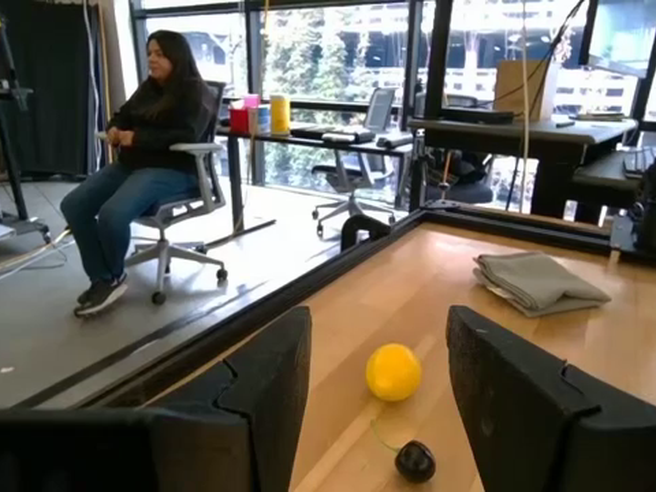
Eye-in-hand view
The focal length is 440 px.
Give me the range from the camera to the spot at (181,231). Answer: 2.96 meters or so.
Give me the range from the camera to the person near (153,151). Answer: 2.02 meters or so.
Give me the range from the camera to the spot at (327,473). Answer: 0.29 meters or so.
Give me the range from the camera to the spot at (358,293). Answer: 0.54 meters or so.
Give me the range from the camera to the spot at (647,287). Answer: 0.56 meters or so.
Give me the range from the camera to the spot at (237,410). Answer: 0.06 meters or so.
